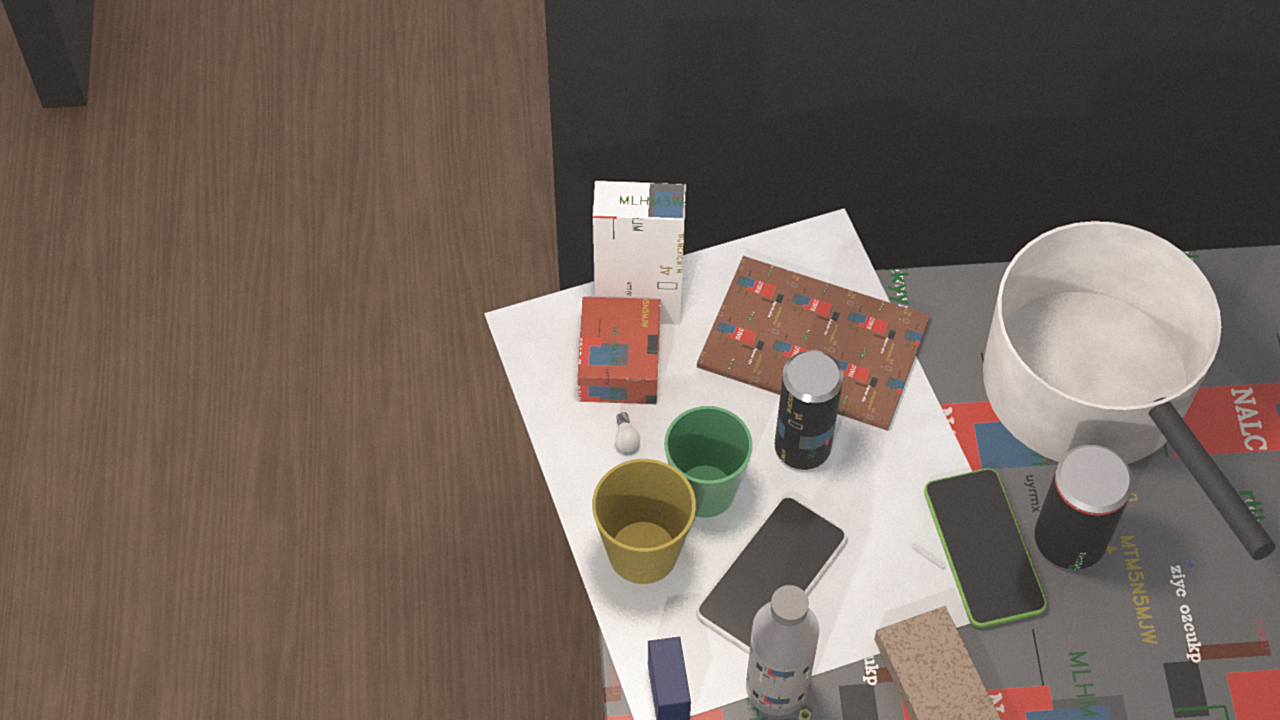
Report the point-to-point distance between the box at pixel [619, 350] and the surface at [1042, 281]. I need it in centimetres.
approximately 41 cm
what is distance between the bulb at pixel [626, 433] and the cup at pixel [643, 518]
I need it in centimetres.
approximately 8 cm
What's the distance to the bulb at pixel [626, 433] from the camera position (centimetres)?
approximately 194 cm
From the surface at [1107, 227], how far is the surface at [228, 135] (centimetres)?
approximately 172 cm
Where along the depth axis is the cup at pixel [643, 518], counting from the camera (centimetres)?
approximately 191 cm
